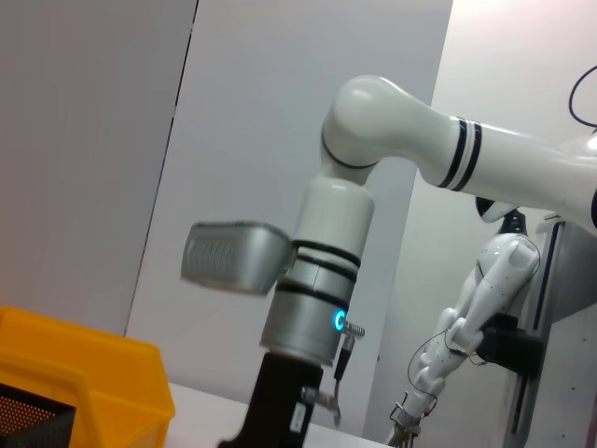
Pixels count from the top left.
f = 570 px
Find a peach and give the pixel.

no peach in this image

Depth of pixel (427,393) from the viewer? A rough figure will do. Don't use digits.

one hundred ninety-three centimetres

Check whether the distance from the camera to pixel (144,404) is below 40 centimetres.

no

Give the pixel coordinates of a yellow bin.

(83,374)

